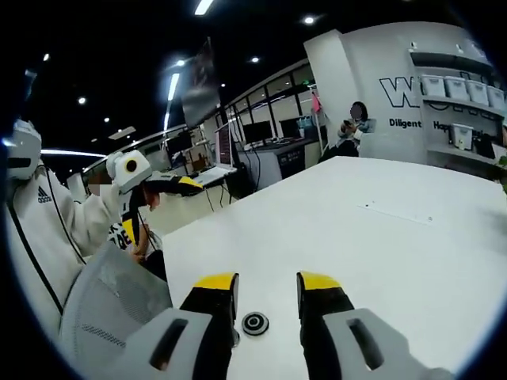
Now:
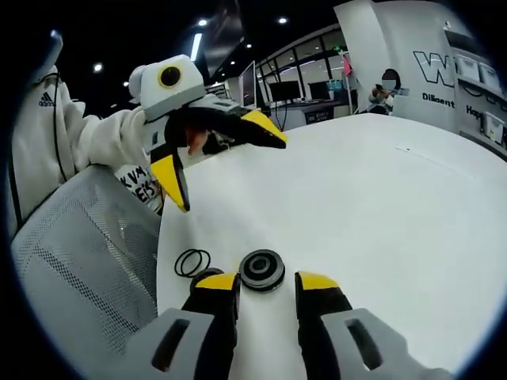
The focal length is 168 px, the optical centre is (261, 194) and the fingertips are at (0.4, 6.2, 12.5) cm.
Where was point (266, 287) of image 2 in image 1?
[258, 333]
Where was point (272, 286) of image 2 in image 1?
[262, 332]
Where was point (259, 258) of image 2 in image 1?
[253, 318]
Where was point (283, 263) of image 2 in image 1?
[268, 319]
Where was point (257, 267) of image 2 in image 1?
[252, 323]
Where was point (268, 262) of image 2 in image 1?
[258, 320]
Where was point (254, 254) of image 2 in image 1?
[250, 315]
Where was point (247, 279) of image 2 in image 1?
[246, 328]
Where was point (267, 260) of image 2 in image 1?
[258, 318]
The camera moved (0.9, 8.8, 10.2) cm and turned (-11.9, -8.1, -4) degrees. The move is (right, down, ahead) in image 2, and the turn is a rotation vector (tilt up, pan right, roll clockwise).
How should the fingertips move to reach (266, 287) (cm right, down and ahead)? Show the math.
In image 1: (258, 333)
Lens distortion: too large to triangulate
Depth by eye ≈ 12.9 cm
Right of the camera ≈ 0.5 cm
Down from the camera ≈ 8.0 cm
From the fingertips = (right, down, depth) - fingertips = (0.5, 8.0, 12.9) - (0.4, 6.2, 12.5) = (0.1, 1.8, 0.4) cm
Is that point where the fingertips would close? no
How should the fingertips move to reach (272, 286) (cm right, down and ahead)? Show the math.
In image 1: (262, 332)
Lens distortion: too large to triangulate
Depth by eye ≈ 13.1 cm
Right of the camera ≈ 1.0 cm
Down from the camera ≈ 8.1 cm
From the fingertips = (right, down, depth) - fingertips = (1.0, 8.1, 13.1) - (0.4, 6.2, 12.5) = (0.6, 1.9, 0.6) cm
Is that point where the fingertips would close? no
